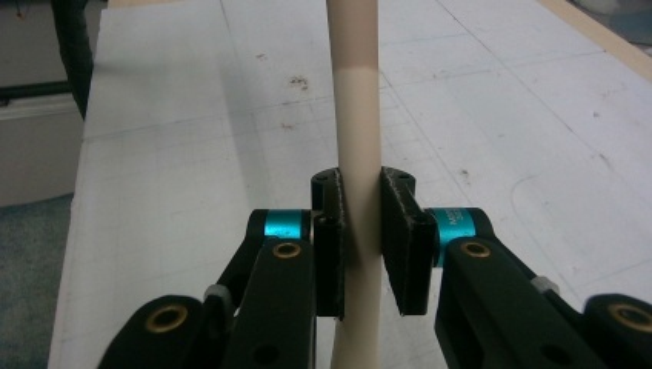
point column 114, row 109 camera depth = 261 millimetres
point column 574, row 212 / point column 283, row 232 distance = 232 millimetres
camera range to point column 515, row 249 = 207 millimetres
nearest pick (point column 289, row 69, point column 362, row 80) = point column 362, row 80
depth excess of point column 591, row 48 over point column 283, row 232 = 281 millimetres
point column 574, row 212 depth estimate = 227 millimetres
